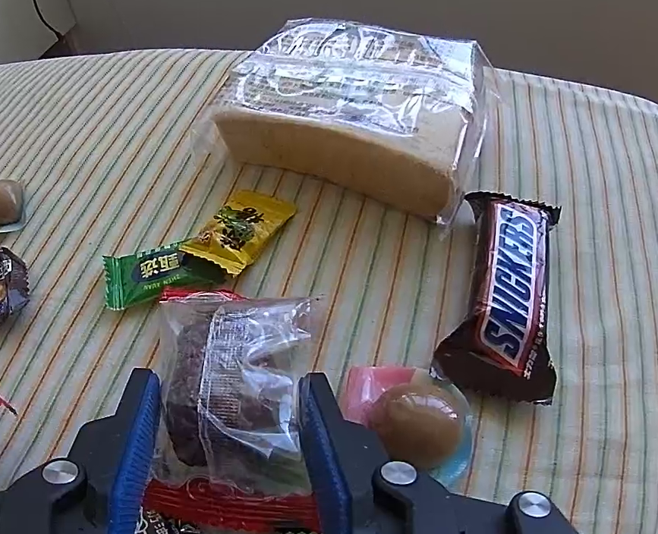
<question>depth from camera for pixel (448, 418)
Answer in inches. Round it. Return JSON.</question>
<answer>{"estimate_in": 5}</answer>
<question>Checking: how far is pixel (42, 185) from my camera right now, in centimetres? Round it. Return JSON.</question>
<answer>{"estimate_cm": 20}</answer>
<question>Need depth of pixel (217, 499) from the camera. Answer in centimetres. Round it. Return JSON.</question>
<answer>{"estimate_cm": 11}</answer>
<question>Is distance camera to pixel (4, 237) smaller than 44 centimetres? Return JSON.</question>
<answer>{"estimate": true}</answer>
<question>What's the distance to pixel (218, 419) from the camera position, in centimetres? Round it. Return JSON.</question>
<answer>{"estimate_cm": 11}</answer>
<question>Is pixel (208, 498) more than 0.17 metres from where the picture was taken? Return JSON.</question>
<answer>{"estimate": false}</answer>
